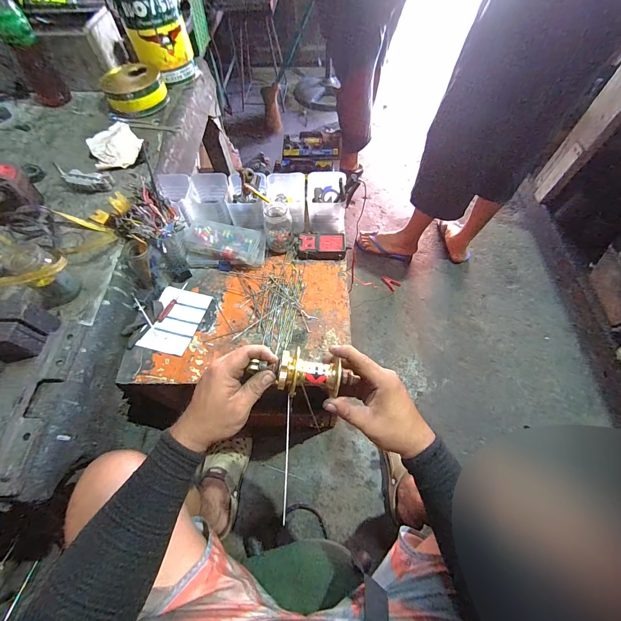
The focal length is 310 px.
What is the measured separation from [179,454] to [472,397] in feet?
3.108

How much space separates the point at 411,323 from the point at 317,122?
53.52 inches

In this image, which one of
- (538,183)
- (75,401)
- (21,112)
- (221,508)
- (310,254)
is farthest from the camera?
(538,183)

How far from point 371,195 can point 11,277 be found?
4.438 feet

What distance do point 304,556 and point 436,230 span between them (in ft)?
4.177

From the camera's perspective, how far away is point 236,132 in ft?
5.498

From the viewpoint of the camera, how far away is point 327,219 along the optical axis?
69.5 cm

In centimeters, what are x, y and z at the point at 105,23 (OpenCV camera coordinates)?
(-59.9, -83.9, 89.8)

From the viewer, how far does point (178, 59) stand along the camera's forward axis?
901 mm

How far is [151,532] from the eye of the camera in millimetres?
367

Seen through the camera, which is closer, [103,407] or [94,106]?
[103,407]

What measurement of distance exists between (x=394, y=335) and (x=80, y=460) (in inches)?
36.76

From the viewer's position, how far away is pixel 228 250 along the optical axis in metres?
0.671

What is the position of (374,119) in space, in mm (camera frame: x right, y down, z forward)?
(374, -1123, 1804)

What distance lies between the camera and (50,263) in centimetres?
50.8

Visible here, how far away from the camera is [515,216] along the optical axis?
1419 millimetres

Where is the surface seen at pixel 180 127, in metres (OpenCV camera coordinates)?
(-0.365, -0.514, 0.859)

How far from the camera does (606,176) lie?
113.8 centimetres

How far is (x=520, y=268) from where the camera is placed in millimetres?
1250

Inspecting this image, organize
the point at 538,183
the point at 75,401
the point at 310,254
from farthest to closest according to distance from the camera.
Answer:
the point at 538,183 > the point at 310,254 > the point at 75,401

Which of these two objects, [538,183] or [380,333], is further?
[538,183]

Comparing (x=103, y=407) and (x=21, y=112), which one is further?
(x=21, y=112)

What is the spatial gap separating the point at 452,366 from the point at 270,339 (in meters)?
0.764
